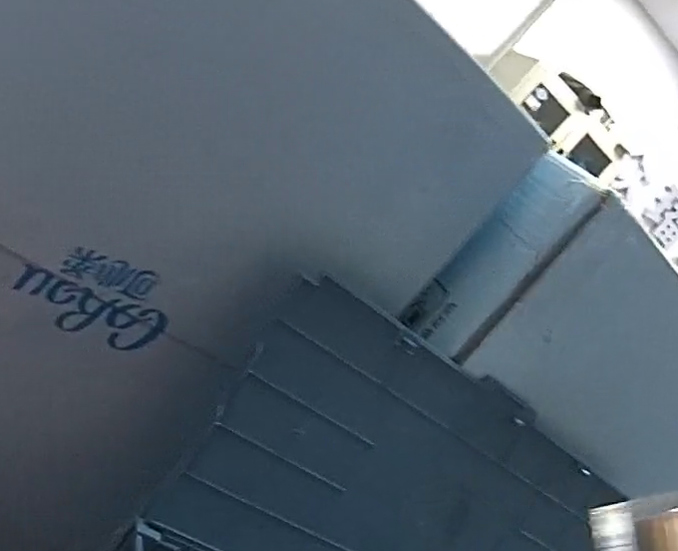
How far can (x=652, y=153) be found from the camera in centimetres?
418.9

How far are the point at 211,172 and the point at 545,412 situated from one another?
15.7 centimetres

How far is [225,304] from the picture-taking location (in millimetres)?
246

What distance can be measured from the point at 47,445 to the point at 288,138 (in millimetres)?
135

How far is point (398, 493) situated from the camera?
25.3 centimetres

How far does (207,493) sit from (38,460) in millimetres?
73

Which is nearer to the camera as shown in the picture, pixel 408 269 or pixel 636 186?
pixel 408 269

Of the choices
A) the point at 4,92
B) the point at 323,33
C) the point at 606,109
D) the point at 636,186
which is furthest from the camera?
the point at 636,186

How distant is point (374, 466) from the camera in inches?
9.75

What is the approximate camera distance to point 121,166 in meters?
0.213

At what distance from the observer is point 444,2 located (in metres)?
3.668

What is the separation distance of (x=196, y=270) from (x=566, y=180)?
0.428ft

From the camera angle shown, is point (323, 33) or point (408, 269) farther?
point (408, 269)

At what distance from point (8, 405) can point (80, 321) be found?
4.1cm

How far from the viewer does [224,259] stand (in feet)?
0.783

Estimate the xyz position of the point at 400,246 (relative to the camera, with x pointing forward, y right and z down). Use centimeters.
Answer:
(25.7, 2.1, -1.0)

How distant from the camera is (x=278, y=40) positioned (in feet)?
0.691

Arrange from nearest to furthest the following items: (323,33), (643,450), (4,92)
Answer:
1. (4,92)
2. (323,33)
3. (643,450)

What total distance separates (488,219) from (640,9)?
427.1cm

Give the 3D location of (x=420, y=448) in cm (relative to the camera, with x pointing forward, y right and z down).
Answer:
(25.4, 2.8, 6.0)

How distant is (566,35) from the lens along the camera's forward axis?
12.663 feet

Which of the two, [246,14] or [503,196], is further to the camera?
[503,196]

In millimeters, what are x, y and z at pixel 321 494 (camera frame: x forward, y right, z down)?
(240, -6, 72)
